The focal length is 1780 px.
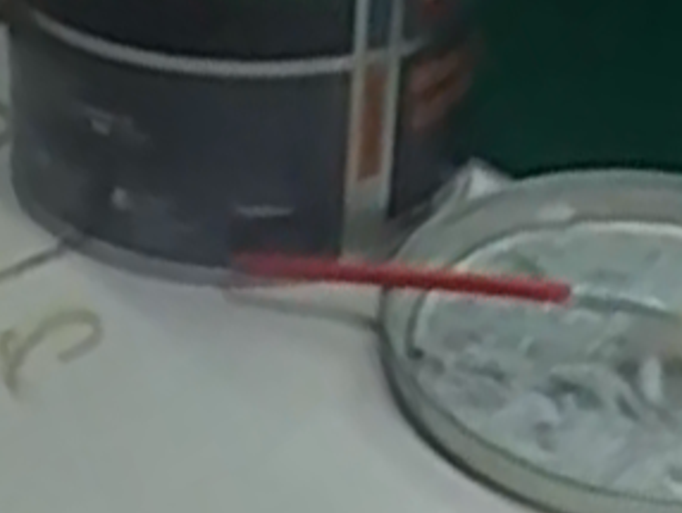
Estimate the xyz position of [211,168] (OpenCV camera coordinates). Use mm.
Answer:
(-32, -22, 438)

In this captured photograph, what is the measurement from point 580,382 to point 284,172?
3.46 inches

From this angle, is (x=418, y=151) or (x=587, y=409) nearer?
(x=587, y=409)

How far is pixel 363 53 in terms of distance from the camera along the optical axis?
1.416ft

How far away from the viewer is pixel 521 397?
421 millimetres

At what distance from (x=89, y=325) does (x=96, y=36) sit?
70 mm

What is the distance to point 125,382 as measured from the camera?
41.8 cm

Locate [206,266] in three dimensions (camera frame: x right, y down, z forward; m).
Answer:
(-0.034, 0.002, 0.451)

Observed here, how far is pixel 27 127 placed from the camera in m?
0.480

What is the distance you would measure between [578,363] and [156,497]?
11.2 centimetres

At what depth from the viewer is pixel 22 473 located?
1.270ft

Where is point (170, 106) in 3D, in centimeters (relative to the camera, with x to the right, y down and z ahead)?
(-4.1, -3.6, 43.0)

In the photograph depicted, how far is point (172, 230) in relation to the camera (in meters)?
0.448

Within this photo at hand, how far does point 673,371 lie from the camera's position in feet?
1.410

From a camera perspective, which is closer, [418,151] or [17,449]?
[17,449]

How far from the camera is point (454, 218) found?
1.545 feet

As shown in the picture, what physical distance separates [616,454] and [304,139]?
0.350 ft

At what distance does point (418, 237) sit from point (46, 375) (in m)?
0.105

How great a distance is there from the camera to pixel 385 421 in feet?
1.331

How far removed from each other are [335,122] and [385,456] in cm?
8.9

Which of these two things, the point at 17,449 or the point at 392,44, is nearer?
the point at 17,449
